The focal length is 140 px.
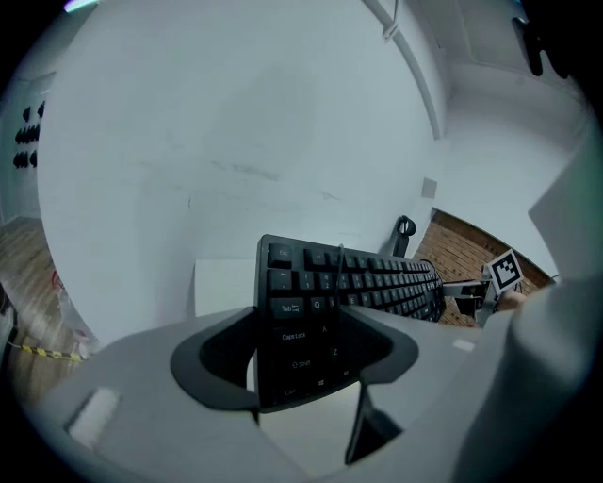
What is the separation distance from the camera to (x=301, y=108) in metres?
0.329

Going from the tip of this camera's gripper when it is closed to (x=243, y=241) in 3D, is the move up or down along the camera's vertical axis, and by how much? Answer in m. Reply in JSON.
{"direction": "up", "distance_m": 0.045}

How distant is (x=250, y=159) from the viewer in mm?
340

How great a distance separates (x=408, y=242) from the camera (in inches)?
47.04

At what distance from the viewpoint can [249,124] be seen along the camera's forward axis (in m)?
0.290

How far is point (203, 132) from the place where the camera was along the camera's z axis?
24.6cm

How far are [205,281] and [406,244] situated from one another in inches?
59.37

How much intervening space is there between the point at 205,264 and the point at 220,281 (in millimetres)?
81

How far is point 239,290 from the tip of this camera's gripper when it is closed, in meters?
0.294

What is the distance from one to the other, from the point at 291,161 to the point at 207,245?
1.175ft

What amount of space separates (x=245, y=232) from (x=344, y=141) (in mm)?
489

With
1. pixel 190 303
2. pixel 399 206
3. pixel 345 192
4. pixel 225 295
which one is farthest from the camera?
pixel 399 206

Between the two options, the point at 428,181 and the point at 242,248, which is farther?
the point at 428,181

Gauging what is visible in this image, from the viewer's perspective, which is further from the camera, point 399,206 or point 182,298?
point 399,206

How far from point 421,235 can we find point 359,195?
1.381m

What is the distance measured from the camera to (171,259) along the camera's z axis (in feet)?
1.079

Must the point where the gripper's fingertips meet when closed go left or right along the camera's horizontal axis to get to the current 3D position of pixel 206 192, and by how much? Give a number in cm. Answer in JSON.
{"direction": "left", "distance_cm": 24.7}

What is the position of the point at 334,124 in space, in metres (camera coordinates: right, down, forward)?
(0.118, -0.397, 0.409)

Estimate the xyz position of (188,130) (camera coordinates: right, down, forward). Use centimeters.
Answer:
(-25.1, -24.6, 22.4)

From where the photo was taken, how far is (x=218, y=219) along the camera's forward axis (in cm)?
36.5

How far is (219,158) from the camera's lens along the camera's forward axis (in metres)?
0.297

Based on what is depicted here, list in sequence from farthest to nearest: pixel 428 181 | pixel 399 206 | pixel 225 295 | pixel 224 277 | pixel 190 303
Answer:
pixel 428 181, pixel 399 206, pixel 190 303, pixel 224 277, pixel 225 295

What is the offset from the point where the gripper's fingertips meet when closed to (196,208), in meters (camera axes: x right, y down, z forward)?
(-0.278, -0.135, 0.209)

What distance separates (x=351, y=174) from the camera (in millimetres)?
563

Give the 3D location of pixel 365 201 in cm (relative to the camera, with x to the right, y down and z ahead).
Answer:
(34.5, -20.2, 70.3)

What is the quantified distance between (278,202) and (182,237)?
0.303m

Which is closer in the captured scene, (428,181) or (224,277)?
(224,277)
